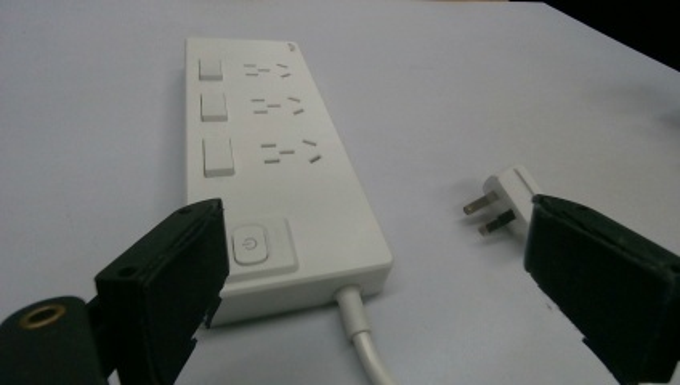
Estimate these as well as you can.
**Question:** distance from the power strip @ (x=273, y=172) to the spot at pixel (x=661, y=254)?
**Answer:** 14.7 cm

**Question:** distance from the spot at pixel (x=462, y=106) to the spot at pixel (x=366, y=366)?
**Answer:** 24.5 cm

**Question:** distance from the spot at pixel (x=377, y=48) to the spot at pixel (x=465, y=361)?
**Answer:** 30.7 cm

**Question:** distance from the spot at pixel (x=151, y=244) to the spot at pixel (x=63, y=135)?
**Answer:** 18.4 cm

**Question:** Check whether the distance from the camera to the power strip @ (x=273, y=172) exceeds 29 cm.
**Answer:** no

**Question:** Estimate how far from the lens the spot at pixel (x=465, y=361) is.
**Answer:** 15.0 cm

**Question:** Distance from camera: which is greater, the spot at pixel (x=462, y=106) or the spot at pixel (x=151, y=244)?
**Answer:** the spot at pixel (x=462, y=106)

